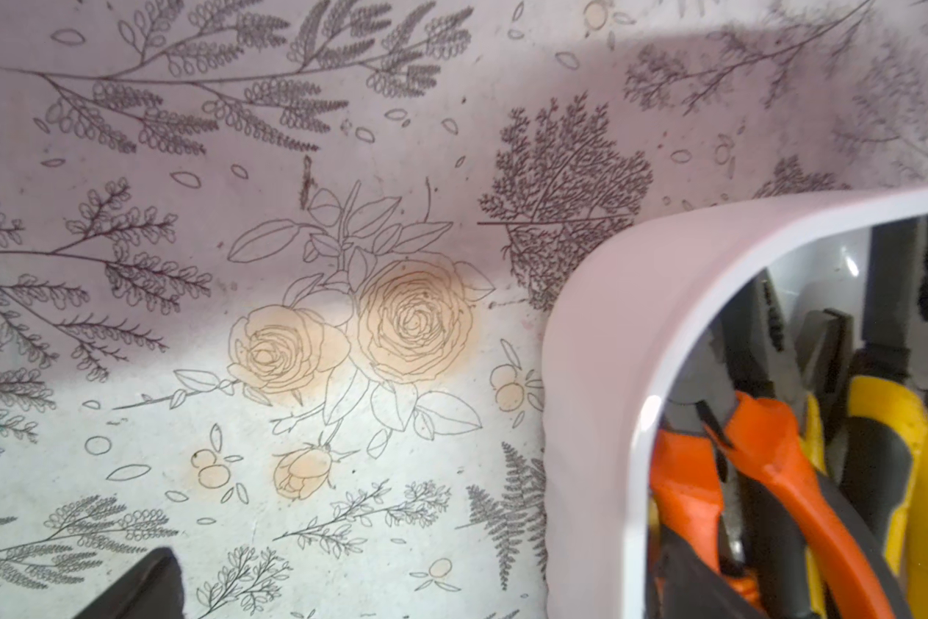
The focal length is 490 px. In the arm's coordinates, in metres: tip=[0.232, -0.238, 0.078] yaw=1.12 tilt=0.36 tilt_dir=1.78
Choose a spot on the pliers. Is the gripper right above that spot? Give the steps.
Pliers: at (901, 478)
Where the gripper would land: (377, 404)
Gap right in the image ≈ 0.151 m
Gap up in the image ≈ -0.018 m
Image right, in the arm's axes = (cos(yaw), sin(yaw)) = (cos(1.12), sin(1.12)) = (0.436, 0.900)
Image up, in the arm's axes = (-sin(yaw), cos(yaw)) = (-0.900, 0.436)
Move = gap right · image right + gap up · image up = 0.151 · (0.436, 0.900) + (-0.018) · (-0.900, 0.436) = (0.082, 0.128) m
Target = tip + move = (0.232, -0.238) + (0.082, 0.128) = (0.314, -0.110) m
Length of the move = √(0.082² + 0.128²) = 0.152 m
Lined up (within 0.02 m)? 0.152 ≥ 0.02, so no
